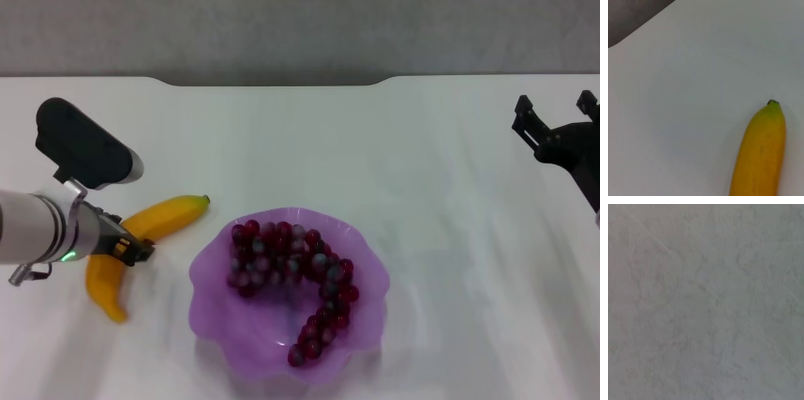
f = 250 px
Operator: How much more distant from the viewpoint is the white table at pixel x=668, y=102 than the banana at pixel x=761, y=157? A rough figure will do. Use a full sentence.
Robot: The additional distance from the camera to the white table at pixel x=668, y=102, beyond the banana at pixel x=761, y=157, is 3 inches.
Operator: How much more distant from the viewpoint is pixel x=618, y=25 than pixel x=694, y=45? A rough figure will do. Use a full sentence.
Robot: The additional distance from the camera to pixel x=618, y=25, beyond pixel x=694, y=45, is 2 inches.
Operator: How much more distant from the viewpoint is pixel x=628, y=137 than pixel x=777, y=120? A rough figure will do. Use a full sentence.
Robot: The additional distance from the camera to pixel x=628, y=137, beyond pixel x=777, y=120, is 2 inches.
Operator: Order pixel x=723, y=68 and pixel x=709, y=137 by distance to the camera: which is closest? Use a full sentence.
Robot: Pixel x=723, y=68 and pixel x=709, y=137 differ in depth, and the closer of them is pixel x=709, y=137.
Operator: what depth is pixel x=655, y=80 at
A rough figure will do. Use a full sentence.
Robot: The camera sees pixel x=655, y=80 at a depth of 12 inches.
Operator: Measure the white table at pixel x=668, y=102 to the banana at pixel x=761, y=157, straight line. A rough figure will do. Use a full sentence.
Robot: From the white table at pixel x=668, y=102 to the banana at pixel x=761, y=157 it is 5 inches.
